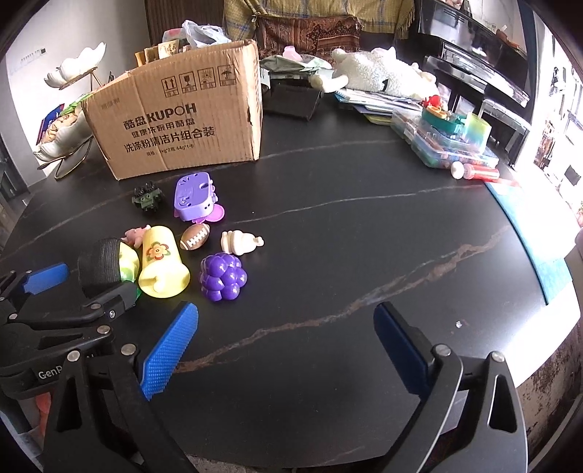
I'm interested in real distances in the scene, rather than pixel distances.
Pixel (304, 398) from pixel (170, 242), distance? A rough figure will do.

16 cm

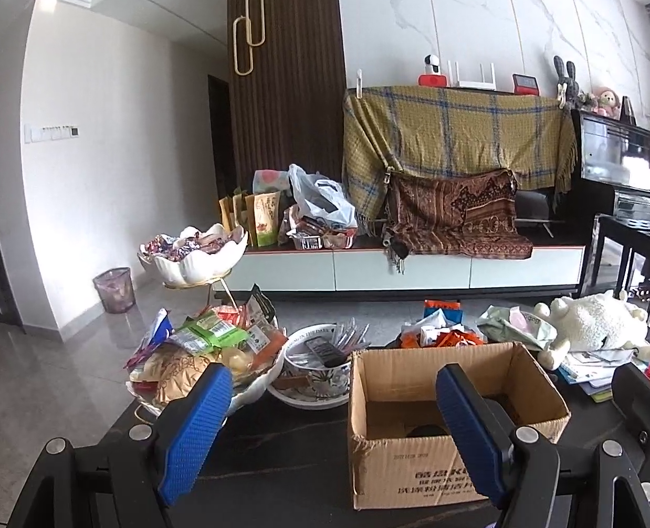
Pixel (330, 90) from pixel (419, 286), distance? A rough figure will do.

116 cm

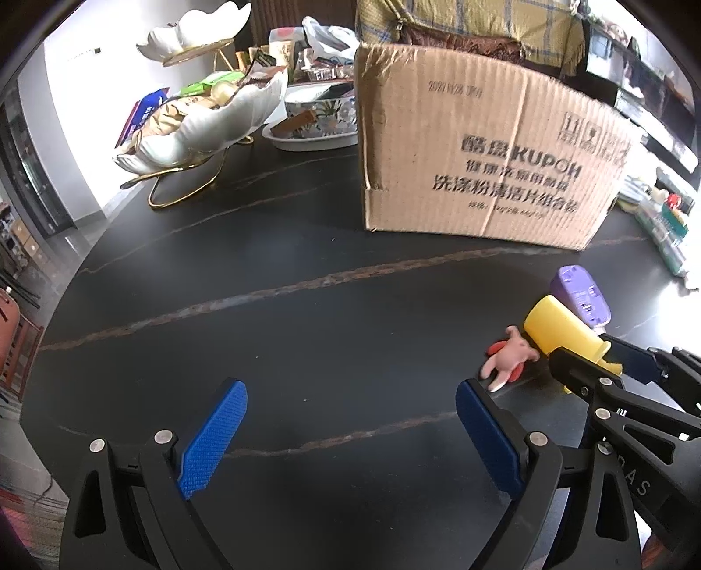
Pixel (147, 154) from pixel (157, 293), distance? A rough figure will do.

16 cm

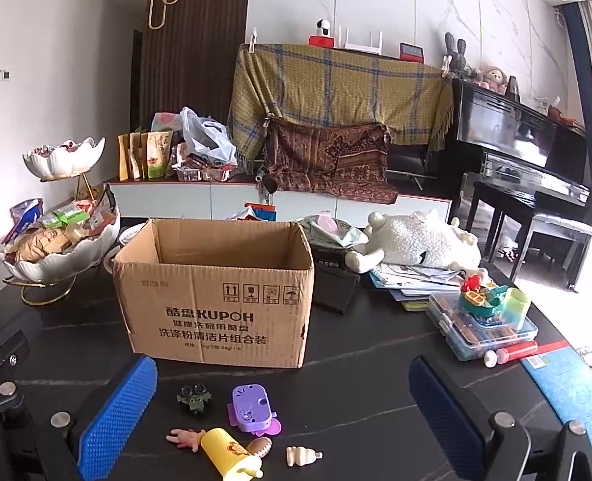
Pixel (475, 223) from pixel (530, 164), distance? A rough figure will do.

80 cm

